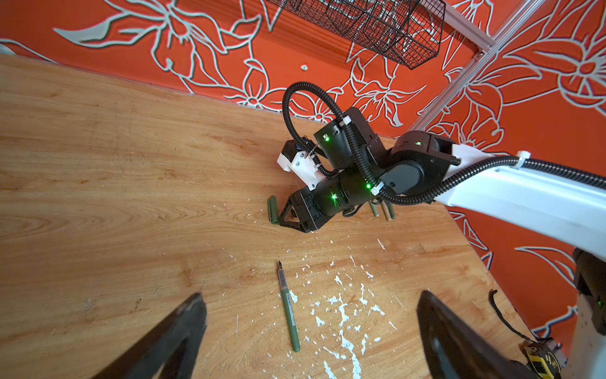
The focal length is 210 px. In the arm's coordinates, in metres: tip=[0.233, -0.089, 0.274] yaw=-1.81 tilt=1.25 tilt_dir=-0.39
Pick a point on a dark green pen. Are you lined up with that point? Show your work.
Dark green pen: pixel (281, 271)
Where the gripper would land if it went straight down: (223, 363)
Gap right in the image ~ 0.064 m
Gap up in the image ~ 0.117 m
Image right, in the arm's axes = (cos(yaw), sin(yaw)) = (cos(-1.81), sin(-1.81)) = (-0.237, -0.972)
Image up, in the arm's axes = (-sin(yaw), cos(yaw)) = (0.972, -0.237)
Move = gap right * image right + gap up * image up = 0.064 * (-0.237, -0.972) + 0.117 * (0.972, -0.237) = (0.099, -0.090) m
Goal = tip + move = (0.233, -0.089) + (0.099, -0.090) = (0.332, -0.179) m
Length of the move = sqrt(0.099**2 + (-0.090)**2) = 0.134 m
Lined up (within 0.02 m)? 0.134 >= 0.02, so no
